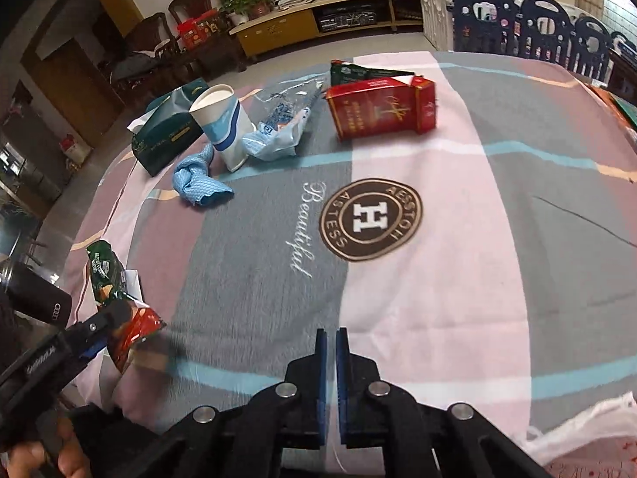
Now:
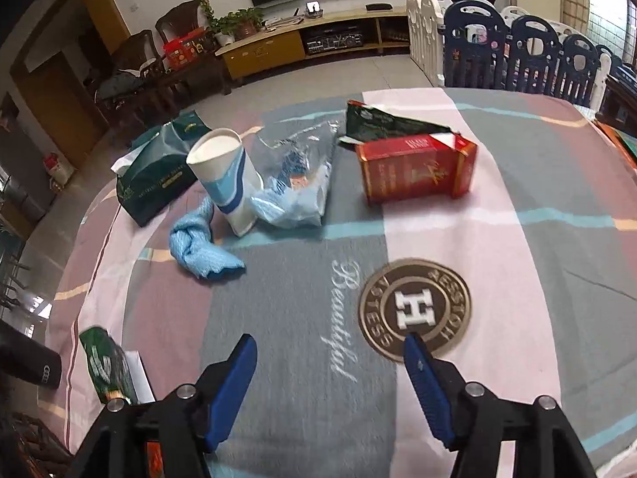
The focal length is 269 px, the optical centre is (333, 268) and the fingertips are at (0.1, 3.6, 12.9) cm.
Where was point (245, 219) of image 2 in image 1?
[237, 157]
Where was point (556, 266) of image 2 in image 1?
[520, 190]
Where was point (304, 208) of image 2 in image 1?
[281, 140]
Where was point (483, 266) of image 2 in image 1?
[441, 186]
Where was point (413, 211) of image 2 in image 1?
[380, 143]
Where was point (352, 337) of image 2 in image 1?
[312, 240]
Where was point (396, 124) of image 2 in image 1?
[369, 75]
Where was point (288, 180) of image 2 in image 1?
[275, 125]
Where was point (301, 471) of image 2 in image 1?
[253, 361]
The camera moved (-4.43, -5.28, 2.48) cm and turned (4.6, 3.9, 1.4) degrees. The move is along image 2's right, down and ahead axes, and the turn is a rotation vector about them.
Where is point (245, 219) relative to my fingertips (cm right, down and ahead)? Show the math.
Same point in image 1: (237, 157)
Lens distortion: too large to triangulate
Depth ≈ 24.3 cm
Right of the camera ≈ -8.3 cm
Down from the camera ≈ -4.7 cm
Offset = (right, down, depth) - fingertips = (-8.3, -4.7, 24.3) - (0.1, 3.6, 12.9) = (-8.4, -8.3, 11.4) cm
If I closed now, would that point be between the fingertips? no
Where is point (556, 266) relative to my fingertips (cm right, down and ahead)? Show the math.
Same point in image 1: (520, 190)
Lens distortion: too large to triangulate
Depth ≈ 17.0 cm
Right of the camera ≈ 19.1 cm
Down from the camera ≈ -0.2 cm
Offset = (right, down, depth) - fingertips = (19.1, -0.2, 17.0) - (0.1, 3.6, 12.9) = (19.0, -3.8, 4.1) cm
If I closed now, would that point be between the fingertips? no
